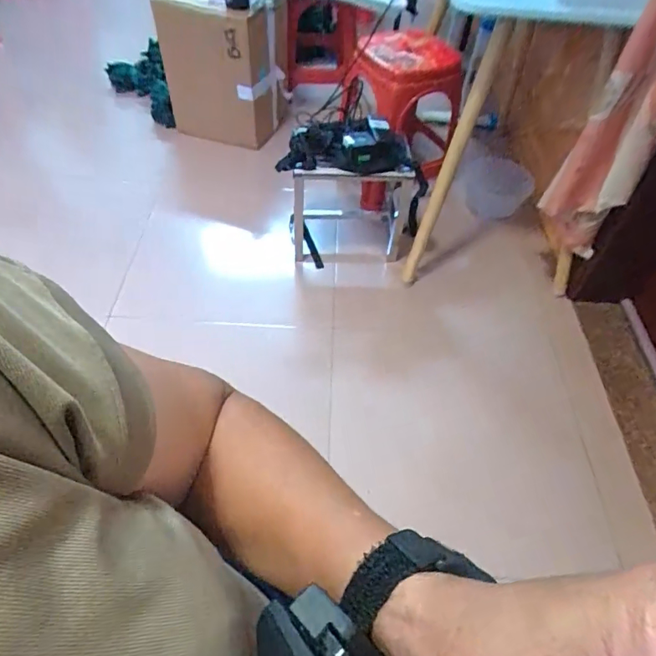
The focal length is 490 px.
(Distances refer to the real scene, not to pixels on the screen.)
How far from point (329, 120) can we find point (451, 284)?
57.2 centimetres

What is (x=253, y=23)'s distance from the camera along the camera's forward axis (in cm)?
145.4

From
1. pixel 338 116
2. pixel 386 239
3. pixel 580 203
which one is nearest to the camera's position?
pixel 580 203

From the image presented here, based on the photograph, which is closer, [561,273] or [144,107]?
[561,273]

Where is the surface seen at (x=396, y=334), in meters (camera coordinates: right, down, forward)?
(0.190, 0.017, 1.366)

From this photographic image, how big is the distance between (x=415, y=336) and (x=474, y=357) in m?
0.167

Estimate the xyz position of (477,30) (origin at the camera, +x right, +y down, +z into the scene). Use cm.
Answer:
(49.5, -98.7, 162.8)

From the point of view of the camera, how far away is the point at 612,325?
1.363 meters

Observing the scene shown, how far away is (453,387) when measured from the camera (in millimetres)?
1268

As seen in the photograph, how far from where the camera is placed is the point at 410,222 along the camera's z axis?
55.24 inches

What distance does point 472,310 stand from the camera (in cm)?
137.4

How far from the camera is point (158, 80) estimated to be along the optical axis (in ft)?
6.128

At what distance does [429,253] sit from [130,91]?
147.1cm

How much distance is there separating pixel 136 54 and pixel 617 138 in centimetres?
170.6

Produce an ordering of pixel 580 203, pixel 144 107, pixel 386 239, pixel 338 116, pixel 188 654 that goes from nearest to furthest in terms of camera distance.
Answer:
pixel 188 654 < pixel 580 203 < pixel 338 116 < pixel 386 239 < pixel 144 107

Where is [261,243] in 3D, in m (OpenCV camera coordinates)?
(-0.261, -0.330, 1.926)

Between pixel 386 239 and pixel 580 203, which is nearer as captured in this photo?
pixel 580 203

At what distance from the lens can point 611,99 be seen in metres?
0.965

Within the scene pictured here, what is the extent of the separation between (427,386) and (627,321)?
583 millimetres

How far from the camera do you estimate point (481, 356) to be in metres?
1.296

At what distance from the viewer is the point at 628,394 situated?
126.5cm

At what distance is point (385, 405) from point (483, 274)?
48.8 cm

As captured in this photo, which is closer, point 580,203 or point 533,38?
point 580,203
